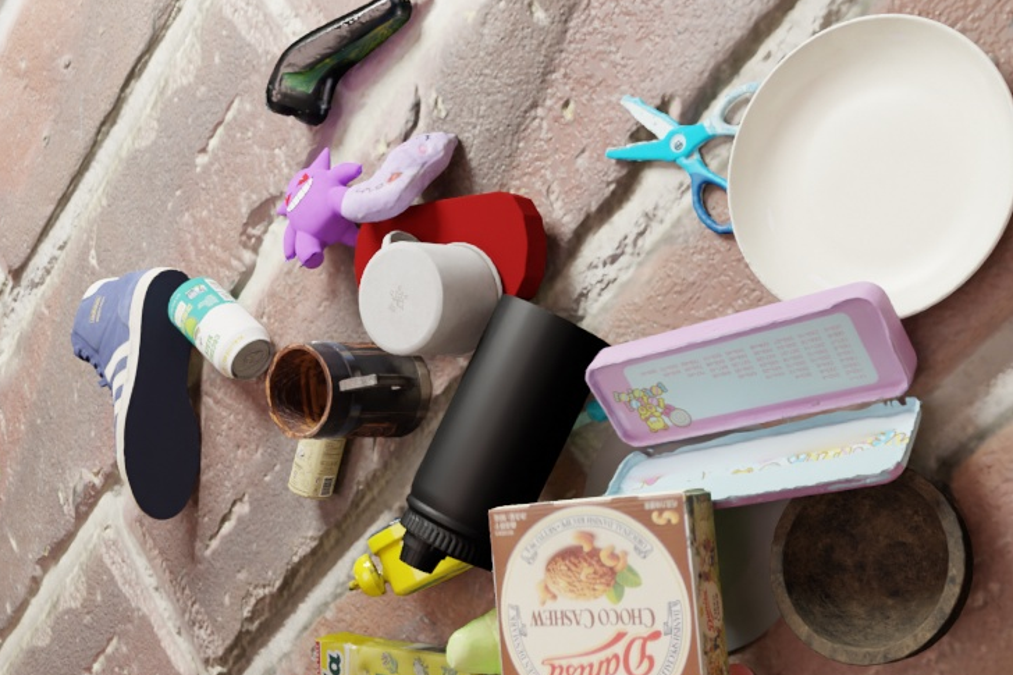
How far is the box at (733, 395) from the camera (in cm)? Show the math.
Opposite edges: (604, 414), (916, 353)
Physical size across the line of sight ~ 19.7 cm
Apparent size = sqrt((916 - 604)**2 + (414 - 353)**2) = 318 px
Focal length ~ 1280 px
Depth = focal length * physical size / apparent size = 1280 * 19.7 / 318 = 79.3 cm
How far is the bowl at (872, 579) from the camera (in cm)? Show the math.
Opposite edges: (771, 567), (972, 567)
Physical size across the line of sight ~ 12.1 cm
Apparent size = 972 - 771 = 201 px
Depth = focal length * physical size / apparent size = 1280 * 12.1 / 201 = 77.1 cm
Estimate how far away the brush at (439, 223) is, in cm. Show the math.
Opposite edges: (359, 230), (547, 249)
Physical size across the line of sight ~ 14.5 cm
Apparent size = sqrt((547 - 359)**2 + (249 - 230)**2) = 189 px
Depth = focal length * physical size / apparent size = 1280 * 14.5 / 189 = 98.2 cm
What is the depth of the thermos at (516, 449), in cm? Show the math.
Opposite edges: (558, 314), (429, 571)
Physical size across the line of sight ~ 20.2 cm
Apparent size = sqrt((558 - 429)**2 + (571 - 314)**2) = 288 px
Depth = focal length * physical size / apparent size = 1280 * 20.2 / 288 = 89.8 cm
